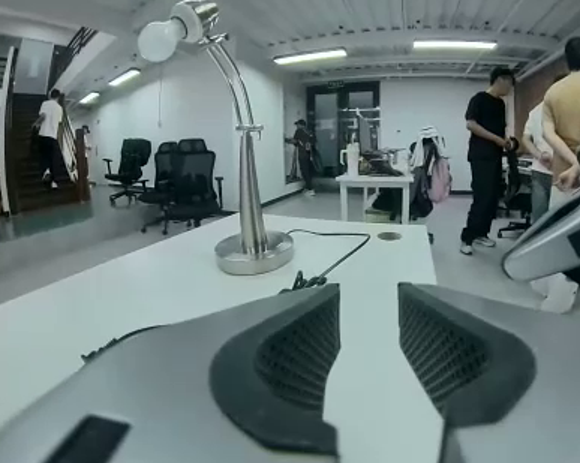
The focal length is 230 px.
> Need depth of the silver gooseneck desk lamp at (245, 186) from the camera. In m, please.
0.41 m
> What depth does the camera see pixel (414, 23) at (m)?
1.91 m
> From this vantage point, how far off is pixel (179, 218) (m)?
2.41 m
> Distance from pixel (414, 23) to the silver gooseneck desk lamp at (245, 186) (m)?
3.51 m
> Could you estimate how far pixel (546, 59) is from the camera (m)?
1.25 m
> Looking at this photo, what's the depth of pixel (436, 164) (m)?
1.61 m
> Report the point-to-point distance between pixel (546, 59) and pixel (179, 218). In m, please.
5.48 m
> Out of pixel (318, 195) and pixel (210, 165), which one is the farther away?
Pixel (318, 195)
